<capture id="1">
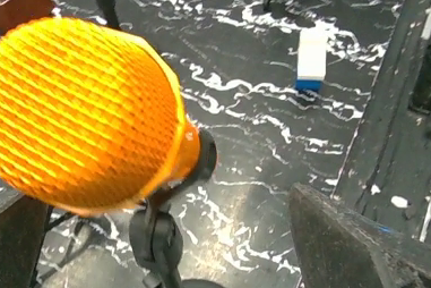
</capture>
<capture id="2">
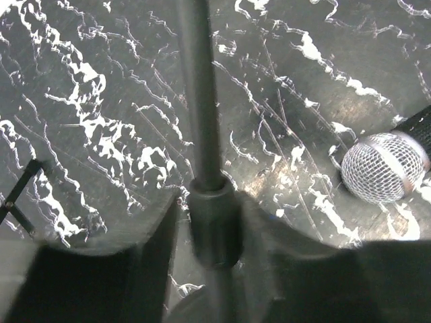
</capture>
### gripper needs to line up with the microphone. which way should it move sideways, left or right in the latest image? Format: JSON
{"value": "right"}

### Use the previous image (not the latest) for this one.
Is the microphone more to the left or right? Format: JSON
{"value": "left"}

